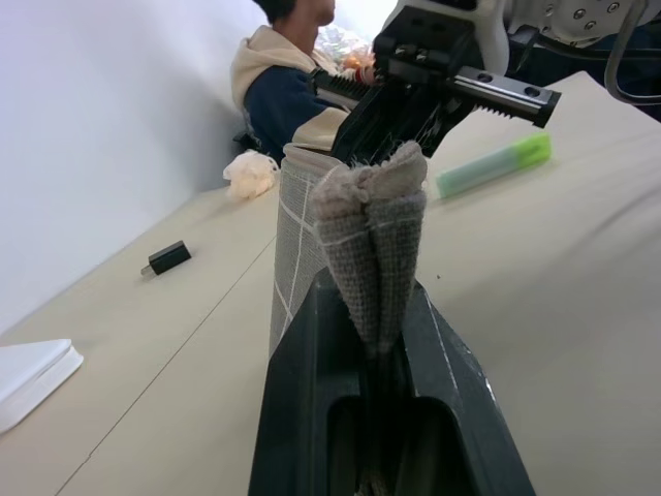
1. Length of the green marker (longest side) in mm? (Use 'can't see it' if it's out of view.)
111 mm
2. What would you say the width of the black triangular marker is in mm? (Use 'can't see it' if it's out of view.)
can't see it
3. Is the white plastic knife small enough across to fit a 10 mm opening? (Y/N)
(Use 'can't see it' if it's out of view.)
can't see it
